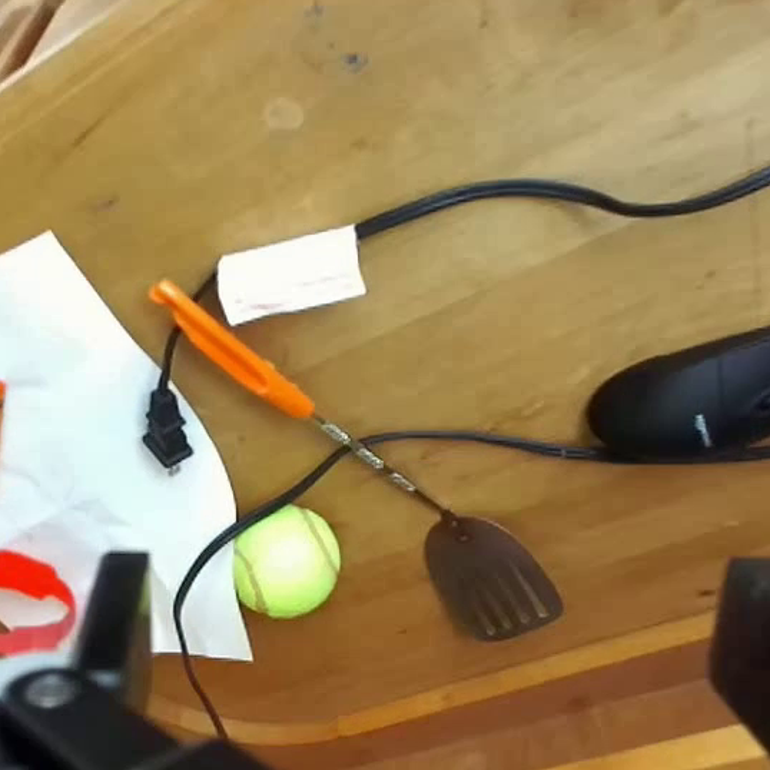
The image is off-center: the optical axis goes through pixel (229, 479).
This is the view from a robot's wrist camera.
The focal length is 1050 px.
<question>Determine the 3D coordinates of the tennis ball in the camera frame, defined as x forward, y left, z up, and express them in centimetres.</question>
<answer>[56.7, -3.1, -4.4]</answer>
